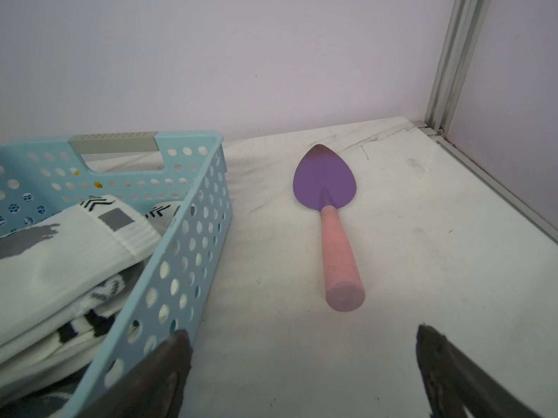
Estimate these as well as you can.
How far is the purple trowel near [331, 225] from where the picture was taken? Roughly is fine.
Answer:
0.20 metres
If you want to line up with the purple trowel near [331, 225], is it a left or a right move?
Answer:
right
